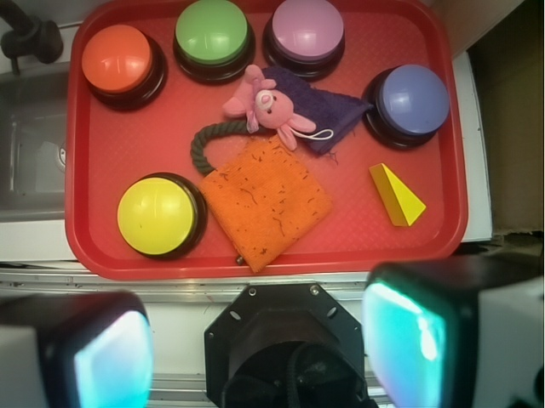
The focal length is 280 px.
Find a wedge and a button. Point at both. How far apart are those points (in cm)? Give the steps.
Wedge: pixel (396, 194), depth: about 26.4 cm
Button: pixel (158, 215), depth: about 25.6 cm
Offset in the image plane: about 22.3 cm
Depth offset = 26.4 - 25.6 = 0.8 cm
Distance = sqrt(offset in the image plane^2 + depth offset^2) = sqrt(22.3^2 + 0.8^2) = 22.3 cm
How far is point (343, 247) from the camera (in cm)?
29.1
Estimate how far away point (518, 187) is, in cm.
26.7
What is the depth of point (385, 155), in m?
0.295
